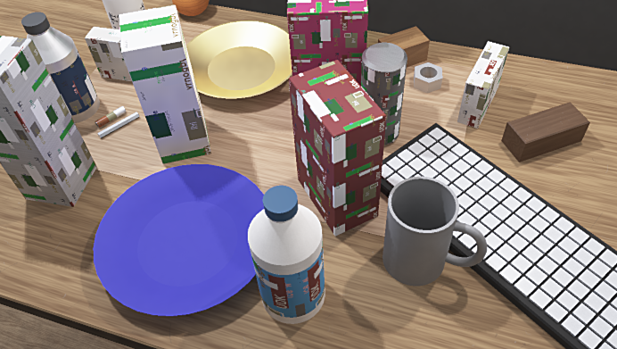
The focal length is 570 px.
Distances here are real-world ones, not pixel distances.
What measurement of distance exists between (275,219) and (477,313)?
10.12 inches

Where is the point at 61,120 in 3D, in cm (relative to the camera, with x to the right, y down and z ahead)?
(-28.7, -6.2, 66.4)

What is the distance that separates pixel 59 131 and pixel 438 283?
0.464 meters

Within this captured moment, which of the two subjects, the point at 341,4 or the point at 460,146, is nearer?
the point at 341,4

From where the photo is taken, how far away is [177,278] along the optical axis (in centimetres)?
63.8

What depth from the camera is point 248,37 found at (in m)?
0.900

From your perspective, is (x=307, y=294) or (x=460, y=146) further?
(x=460, y=146)

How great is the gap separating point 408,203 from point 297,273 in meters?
0.161

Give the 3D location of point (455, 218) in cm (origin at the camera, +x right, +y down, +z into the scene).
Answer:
(14.2, 4.2, 55.2)

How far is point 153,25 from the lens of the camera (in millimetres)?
635

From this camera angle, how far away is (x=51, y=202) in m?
0.715

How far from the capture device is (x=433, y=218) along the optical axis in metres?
0.625

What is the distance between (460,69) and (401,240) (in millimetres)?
379

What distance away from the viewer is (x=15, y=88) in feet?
1.903

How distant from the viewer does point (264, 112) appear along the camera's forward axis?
2.643 ft

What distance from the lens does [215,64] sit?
87.0 cm
